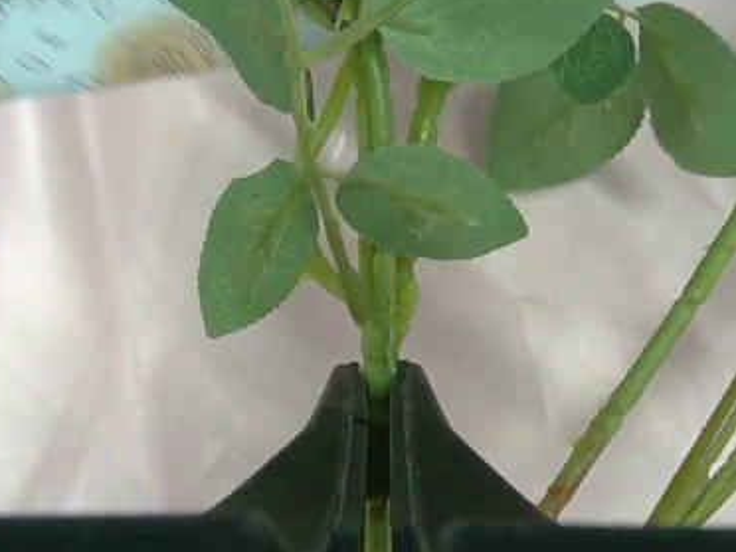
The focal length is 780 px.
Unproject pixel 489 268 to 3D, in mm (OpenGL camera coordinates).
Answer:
(35, 2, -223)

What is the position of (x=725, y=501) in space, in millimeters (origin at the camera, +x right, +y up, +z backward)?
(101, -64, -216)

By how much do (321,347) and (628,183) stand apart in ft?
0.329

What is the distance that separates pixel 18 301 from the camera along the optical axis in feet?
0.753

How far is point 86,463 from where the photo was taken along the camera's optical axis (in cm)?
23.0

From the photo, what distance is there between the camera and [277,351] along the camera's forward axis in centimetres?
22.7

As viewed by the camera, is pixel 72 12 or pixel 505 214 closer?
pixel 505 214

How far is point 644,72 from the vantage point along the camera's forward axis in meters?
0.168

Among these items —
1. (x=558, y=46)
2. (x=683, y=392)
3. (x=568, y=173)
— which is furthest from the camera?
(x=683, y=392)

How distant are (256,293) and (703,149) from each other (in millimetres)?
105

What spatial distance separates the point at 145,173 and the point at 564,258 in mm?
124

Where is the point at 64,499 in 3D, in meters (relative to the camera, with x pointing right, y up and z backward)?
(-0.090, -0.066, -0.230)

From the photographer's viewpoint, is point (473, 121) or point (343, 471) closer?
point (343, 471)

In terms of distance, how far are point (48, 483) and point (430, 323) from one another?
122 mm

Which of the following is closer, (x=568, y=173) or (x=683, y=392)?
(x=568, y=173)

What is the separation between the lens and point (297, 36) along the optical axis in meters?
0.118

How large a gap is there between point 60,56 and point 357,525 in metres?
0.205

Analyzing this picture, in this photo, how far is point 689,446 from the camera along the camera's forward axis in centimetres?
21.8

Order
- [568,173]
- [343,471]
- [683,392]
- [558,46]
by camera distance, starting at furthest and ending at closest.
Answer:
1. [683,392]
2. [568,173]
3. [558,46]
4. [343,471]

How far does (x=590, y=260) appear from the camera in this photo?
22.2 cm

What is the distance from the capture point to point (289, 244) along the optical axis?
0.130 meters

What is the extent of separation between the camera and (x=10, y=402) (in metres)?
0.231
